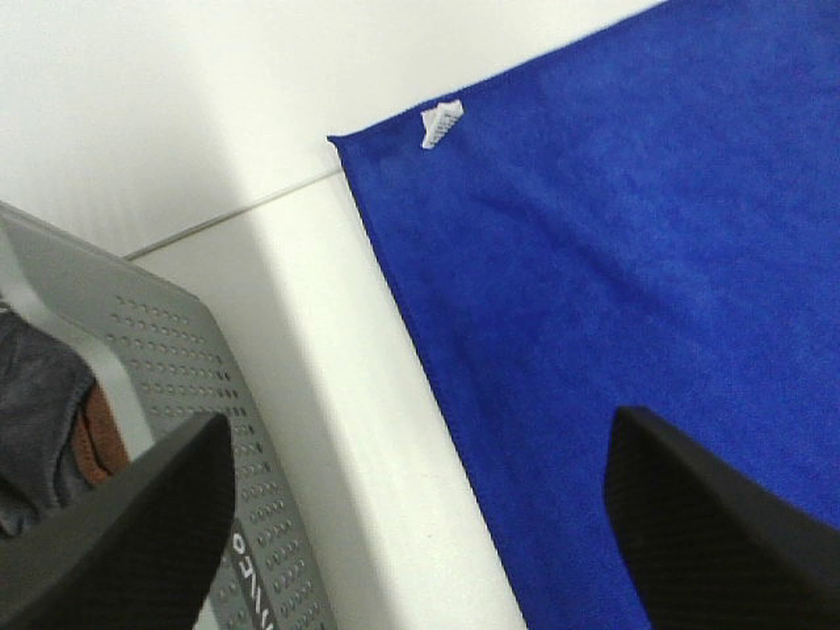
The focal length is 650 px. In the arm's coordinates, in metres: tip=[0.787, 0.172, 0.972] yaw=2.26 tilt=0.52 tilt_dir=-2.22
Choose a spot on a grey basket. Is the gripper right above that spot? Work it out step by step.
Grey basket: at (155, 351)
Going straight down, the gripper lands at: (463, 407)
Error right in the picture: about -0.120 m
Error up in the picture: about 0.024 m
Picture right, in the arm's axes = (cos(yaw), sin(yaw)) = (cos(2.26), sin(2.26)) = (-0.636, 0.772)
Picture up, in the arm's axes = (-sin(yaw), cos(yaw)) = (-0.772, -0.636)
Move = error right * picture right + error up * picture up = -0.120 * (-0.636, 0.772) + 0.024 * (-0.772, -0.636) = (0.058, -0.108) m
Goal = tip + move = (0.787, 0.172) + (0.058, -0.108) = (0.845, 0.064) m
Length of the move = sqrt(0.058^2 + (-0.108)^2) = 0.123 m
Lined up (within 0.02 m)? 0.123 >= 0.02, so no
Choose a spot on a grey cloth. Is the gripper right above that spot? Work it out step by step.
Grey cloth: at (45, 379)
Going straight down, the gripper lands at: (463, 407)
Error right in the picture: about -0.218 m
Error up in the picture: about 0.012 m
Picture right, in the arm's axes = (cos(yaw), sin(yaw)) = (cos(2.26), sin(2.26)) = (-0.636, 0.772)
Picture up, in the arm's axes = (-sin(yaw), cos(yaw)) = (-0.772, -0.636)
Move = error right * picture right + error up * picture up = -0.218 * (-0.636, 0.772) + 0.012 * (-0.772, -0.636) = (0.129, -0.176) m
Goal = tip + move = (0.787, 0.172) + (0.129, -0.176) = (0.916, -0.004) m
Length of the move = sqrt(0.129^2 + (-0.176)^2) = 0.218 m
Lined up (within 0.02 m)? 0.218 >= 0.02, so no
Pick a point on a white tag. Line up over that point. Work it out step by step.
White tag: at (439, 118)
Going straight down, the gripper lands at: (463, 407)
Error right in the picture: about -0.016 m
Error up in the picture: about 0.170 m
Picture right, in the arm's axes = (cos(yaw), sin(yaw)) = (cos(2.26), sin(2.26)) = (-0.636, 0.772)
Picture up, in the arm's axes = (-sin(yaw), cos(yaw)) = (-0.772, -0.636)
Move = error right * picture right + error up * picture up = -0.016 * (-0.636, 0.772) + 0.170 * (-0.772, -0.636) = (-0.121, -0.120) m
Goal = tip + move = (0.787, 0.172) + (-0.121, -0.120) = (0.666, 0.052) m
Length of the move = sqrt((-0.121)^2 + (-0.120)^2) = 0.170 m
Lined up already (within 0.02 m)? 0.170 >= 0.02, so no
